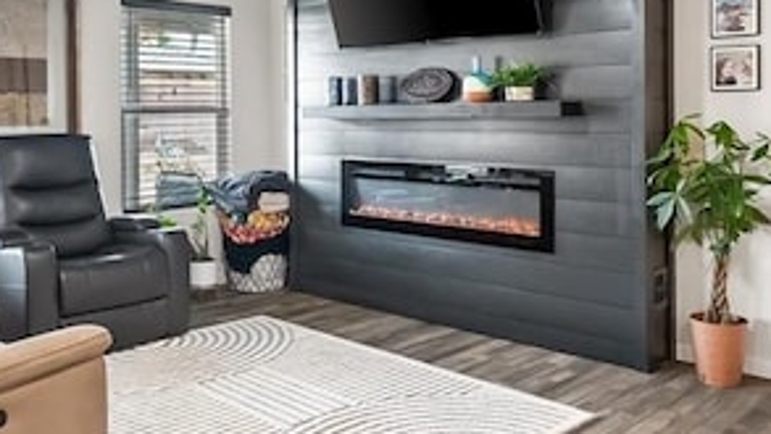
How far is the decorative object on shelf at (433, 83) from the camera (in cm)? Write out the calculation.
Endpoints: (399, 85), (459, 85)
Real size ≈ 35.7 cm
Apparent size = 459 - 399 = 60 px
Focal length ≈ 830 px
Depth = focal length * real size / apparent size = 830 * 35.7 / 60 = 493.9 cm
